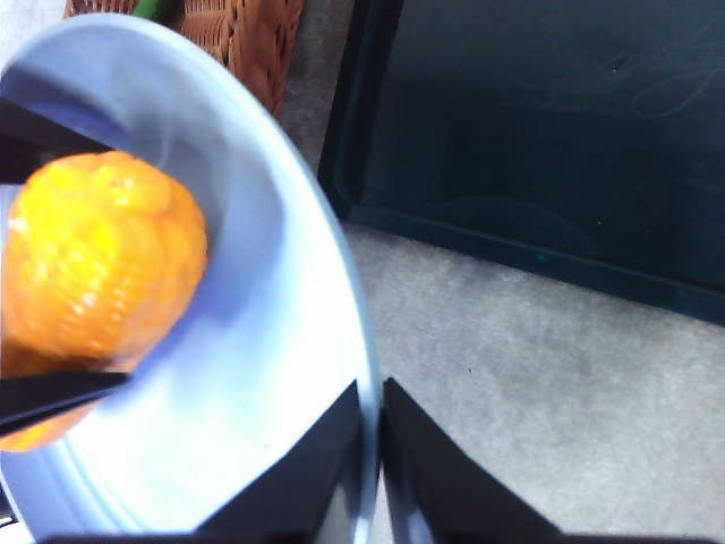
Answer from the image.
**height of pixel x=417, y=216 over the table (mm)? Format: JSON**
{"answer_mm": 0}

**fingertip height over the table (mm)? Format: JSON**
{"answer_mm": 107}

